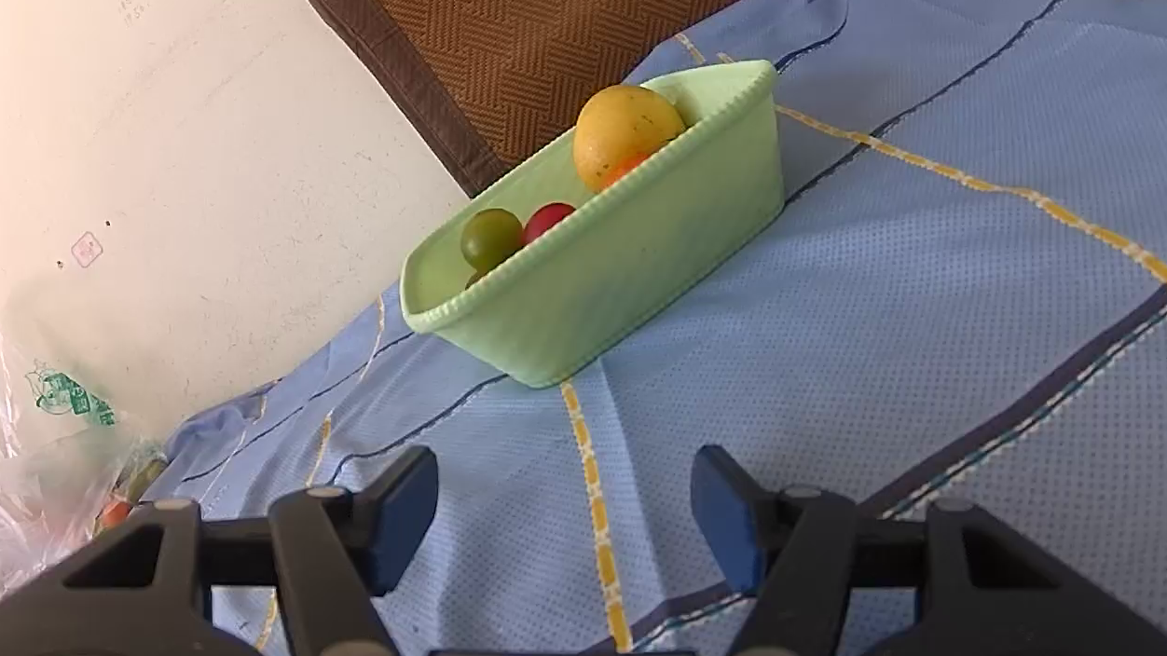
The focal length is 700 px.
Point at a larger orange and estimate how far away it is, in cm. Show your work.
Position in the image: (625, 120)
Endpoints: (574, 159), (662, 96)
Span in pixels = sqrt((662 - 574)^2 + (159 - 96)^2) = 108 px
True span ≈ 5.4 cm
Depth = focal length * true span / span in pixels = 700 * 5.4 / 108 = 35.0 cm
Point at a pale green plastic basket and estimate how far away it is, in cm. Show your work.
Position in the image: (542, 314)
Endpoints: (449, 340), (772, 105)
Span in pixels = sqrt((772 - 449)^2 + (340 - 105)^2) = 399 px
True span ≈ 14.4 cm
Depth = focal length * true span / span in pixels = 700 * 14.4 / 399 = 25.3 cm
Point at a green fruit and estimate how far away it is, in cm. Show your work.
Position in the image: (491, 234)
Endpoints: (464, 256), (516, 217)
Span in pixels = sqrt((516 - 464)^2 + (256 - 217)^2) = 65 px
True span ≈ 2.7 cm
Depth = focal length * true span / span in pixels = 700 * 2.7 / 65 = 29.1 cm
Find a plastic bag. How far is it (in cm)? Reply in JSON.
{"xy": [35, 457], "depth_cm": 48.1}
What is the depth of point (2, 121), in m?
0.464
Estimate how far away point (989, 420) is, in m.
0.127
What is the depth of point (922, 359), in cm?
15.4
